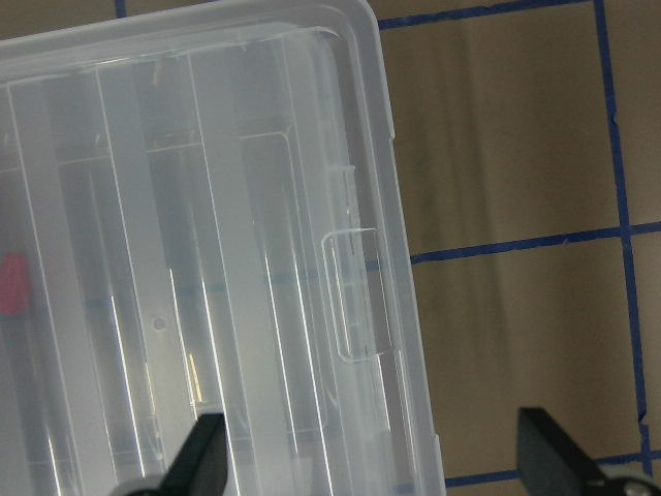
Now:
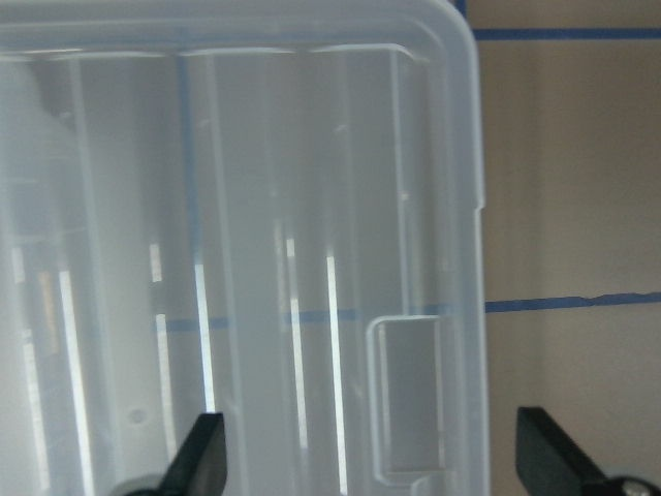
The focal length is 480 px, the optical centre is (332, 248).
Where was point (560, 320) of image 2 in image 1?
out of view
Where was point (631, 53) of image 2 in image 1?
out of view
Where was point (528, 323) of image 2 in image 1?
out of view
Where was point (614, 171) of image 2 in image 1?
out of view
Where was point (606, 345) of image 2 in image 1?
out of view
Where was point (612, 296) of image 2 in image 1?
out of view
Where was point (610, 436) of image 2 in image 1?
out of view
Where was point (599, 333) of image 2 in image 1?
out of view
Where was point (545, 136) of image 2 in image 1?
out of view
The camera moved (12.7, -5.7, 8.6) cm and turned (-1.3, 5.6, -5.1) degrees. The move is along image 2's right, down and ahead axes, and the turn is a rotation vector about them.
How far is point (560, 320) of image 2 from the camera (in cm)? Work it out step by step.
Same point in image 1: out of view, so can't triangulate
Estimated depth ≈ 43.8 cm
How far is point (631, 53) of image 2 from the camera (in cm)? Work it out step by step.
Same point in image 1: out of view, so can't triangulate
Estimated depth ≈ 42.0 cm
